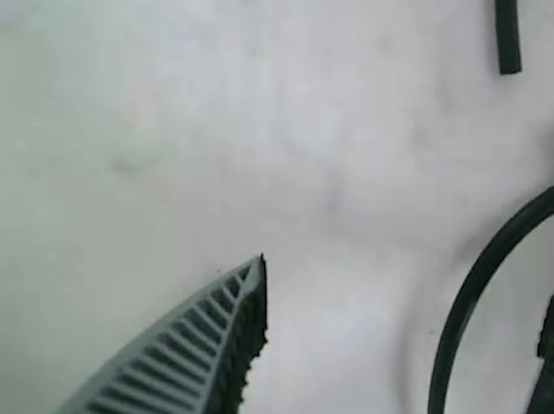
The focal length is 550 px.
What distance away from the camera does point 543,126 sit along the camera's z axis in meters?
0.12

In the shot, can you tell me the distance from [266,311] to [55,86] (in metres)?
0.08

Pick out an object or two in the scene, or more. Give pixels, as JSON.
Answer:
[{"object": "black cord", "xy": [462, 299]}]

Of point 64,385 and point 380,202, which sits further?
point 64,385

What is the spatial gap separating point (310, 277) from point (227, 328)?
43mm

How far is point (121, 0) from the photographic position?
134mm

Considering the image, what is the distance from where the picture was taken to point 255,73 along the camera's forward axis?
13.2 centimetres

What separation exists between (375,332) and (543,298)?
0.04 meters

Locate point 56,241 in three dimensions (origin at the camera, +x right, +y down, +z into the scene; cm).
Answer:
(-5.9, 0.9, 14.9)

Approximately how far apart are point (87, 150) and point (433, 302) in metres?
0.10

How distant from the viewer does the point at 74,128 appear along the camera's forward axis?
14.2cm

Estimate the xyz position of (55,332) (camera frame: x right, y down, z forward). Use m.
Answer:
(-0.060, 0.034, 0.154)

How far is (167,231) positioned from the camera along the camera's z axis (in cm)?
14.3

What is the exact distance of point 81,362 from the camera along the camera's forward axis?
15.4 cm

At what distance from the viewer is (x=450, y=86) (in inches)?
4.91

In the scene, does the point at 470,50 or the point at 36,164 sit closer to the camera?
the point at 470,50

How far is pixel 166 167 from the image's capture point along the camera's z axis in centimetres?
14.0
